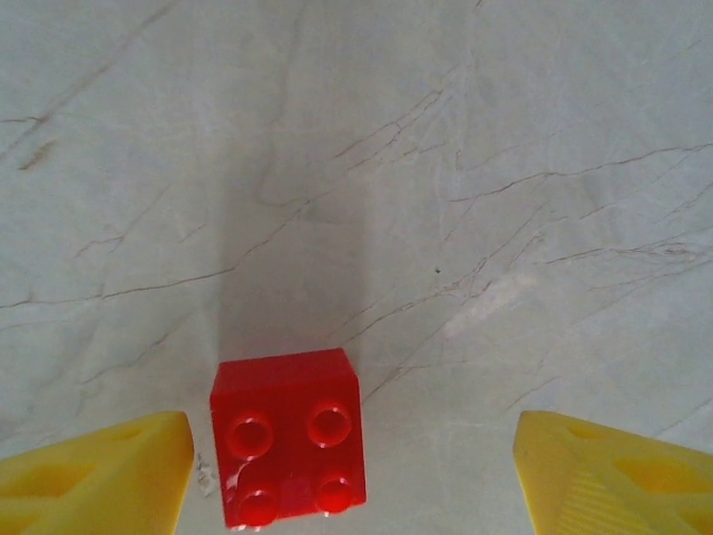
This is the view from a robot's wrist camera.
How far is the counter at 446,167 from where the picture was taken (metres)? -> Roughly 0.111 m.
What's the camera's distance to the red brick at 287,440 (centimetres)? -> Depth: 8.9 cm.
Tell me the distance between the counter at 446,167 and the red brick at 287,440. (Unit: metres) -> Best guess: 0.074 m.
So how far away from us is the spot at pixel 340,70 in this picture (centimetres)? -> About 10.3 cm.
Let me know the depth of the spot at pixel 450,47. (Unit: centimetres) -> Roughly 10.7 cm.
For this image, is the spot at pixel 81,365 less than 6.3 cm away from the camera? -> No.
